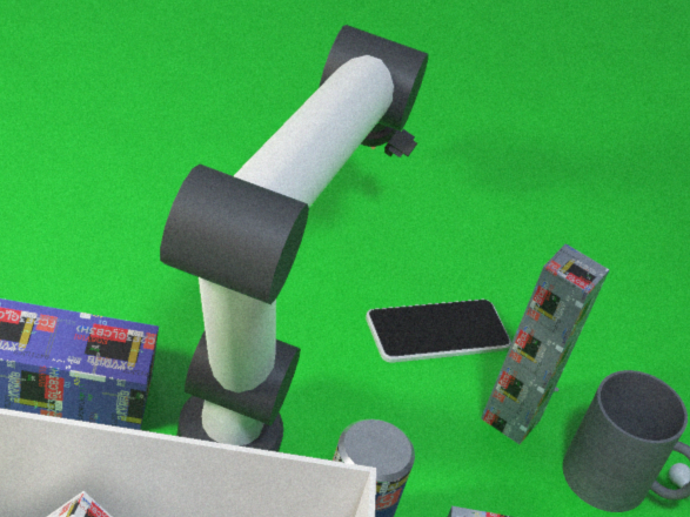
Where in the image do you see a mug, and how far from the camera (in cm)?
(624, 458), 123.4 cm

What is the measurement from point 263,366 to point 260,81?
2.096 feet

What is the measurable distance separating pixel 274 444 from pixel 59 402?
0.20 m

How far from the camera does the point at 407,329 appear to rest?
1.40m

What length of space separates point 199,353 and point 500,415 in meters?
0.33

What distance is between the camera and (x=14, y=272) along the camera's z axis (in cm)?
136.2

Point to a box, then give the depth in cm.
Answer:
[543, 342], 123.8 cm

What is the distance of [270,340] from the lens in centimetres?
107.7

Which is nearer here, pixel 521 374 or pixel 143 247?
pixel 521 374

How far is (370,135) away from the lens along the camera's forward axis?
1.36m

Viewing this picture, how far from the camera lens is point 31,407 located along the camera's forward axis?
1230mm

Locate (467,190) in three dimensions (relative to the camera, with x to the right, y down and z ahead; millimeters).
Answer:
(145, -80, 1593)

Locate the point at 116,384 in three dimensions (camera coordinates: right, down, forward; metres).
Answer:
(-0.204, 0.113, 1.202)

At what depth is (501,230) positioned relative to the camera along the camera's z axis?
155.3 centimetres

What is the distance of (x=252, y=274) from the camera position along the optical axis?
2.924ft

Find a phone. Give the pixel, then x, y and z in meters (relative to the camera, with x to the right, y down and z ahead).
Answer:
[437, 330], at (0.097, 0.076, 1.405)

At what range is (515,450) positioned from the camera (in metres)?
1.32

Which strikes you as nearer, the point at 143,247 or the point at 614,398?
the point at 614,398

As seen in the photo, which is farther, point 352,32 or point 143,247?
point 143,247

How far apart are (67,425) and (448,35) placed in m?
1.01
